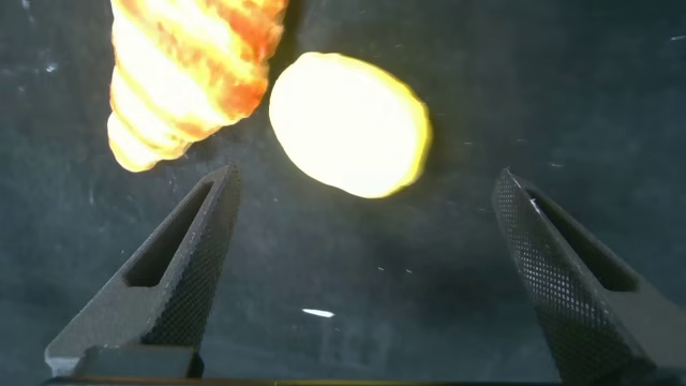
Nudge the golden striped croissant a little rightward in the picture: are the yellow lemon and the golden striped croissant then closer together or further apart?
closer together

Looking at this photo, which side of the yellow lemon holds the golden striped croissant, right or left?
left

